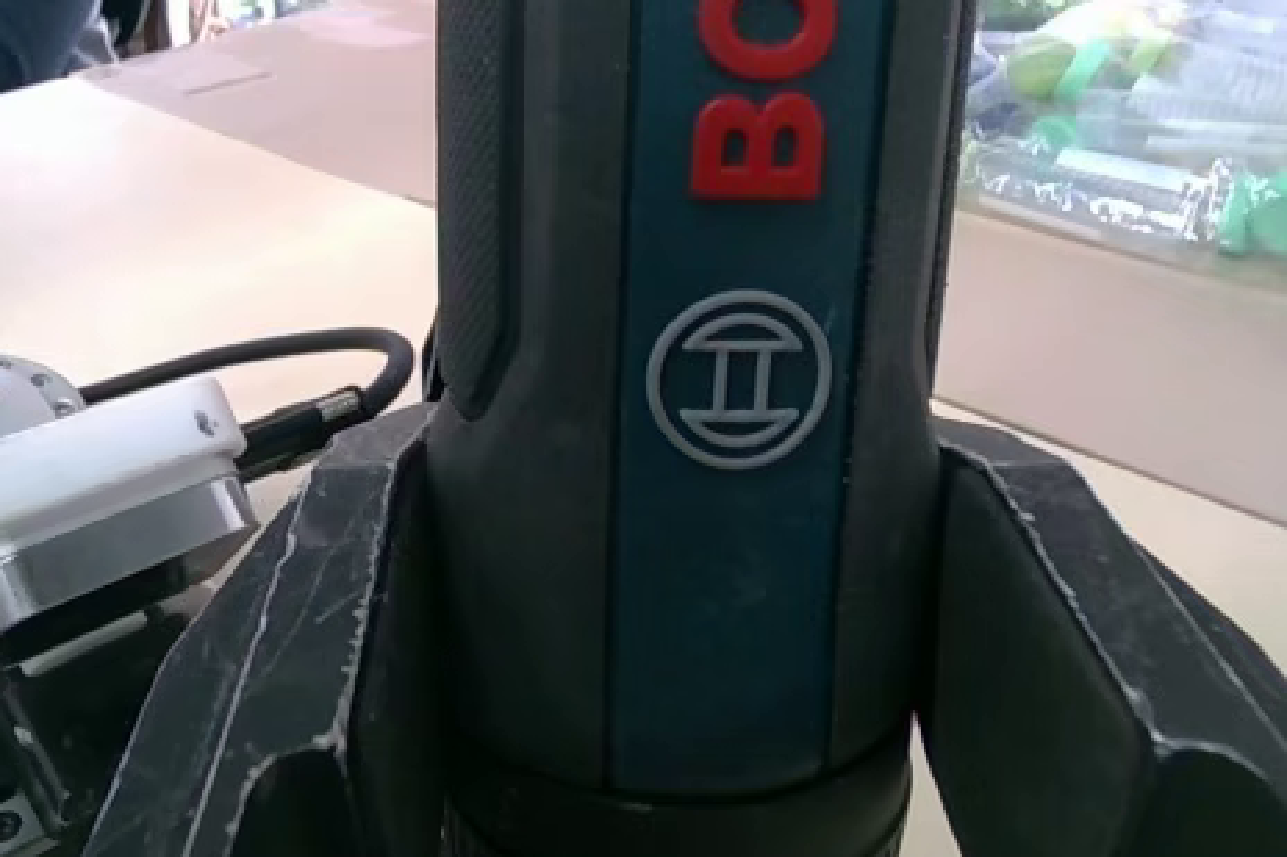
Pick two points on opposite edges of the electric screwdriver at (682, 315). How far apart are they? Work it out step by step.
Actual size ≈ 3.3 cm
Edges: (442, 311), (936, 321)
Apparent size = √((936 - 442)² + (321 - 311)²) = 494 px
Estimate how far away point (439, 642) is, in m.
0.079
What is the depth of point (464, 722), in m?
0.079
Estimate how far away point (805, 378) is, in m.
0.068
